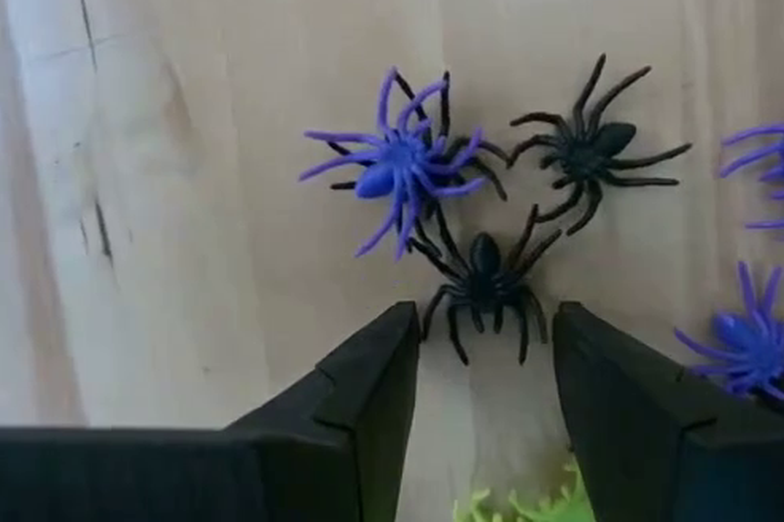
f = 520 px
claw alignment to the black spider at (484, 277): 2mm to the left; 12mm up
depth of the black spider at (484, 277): 106mm
